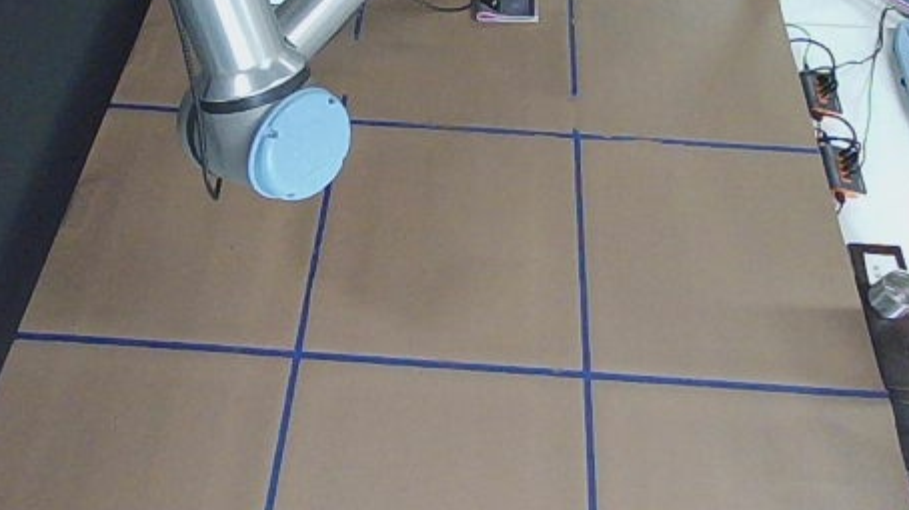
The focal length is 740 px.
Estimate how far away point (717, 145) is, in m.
1.227
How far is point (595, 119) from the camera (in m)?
1.258
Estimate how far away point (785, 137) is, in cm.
123.3
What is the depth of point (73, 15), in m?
1.312
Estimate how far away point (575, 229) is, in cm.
113.5
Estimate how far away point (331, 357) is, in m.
1.021
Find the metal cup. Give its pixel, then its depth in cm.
(893, 295), 107.9 cm
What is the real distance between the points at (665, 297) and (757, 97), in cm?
43.2
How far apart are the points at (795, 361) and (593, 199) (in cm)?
35.8
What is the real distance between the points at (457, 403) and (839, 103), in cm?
93.1
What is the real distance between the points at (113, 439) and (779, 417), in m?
0.870
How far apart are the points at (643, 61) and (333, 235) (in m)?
0.639
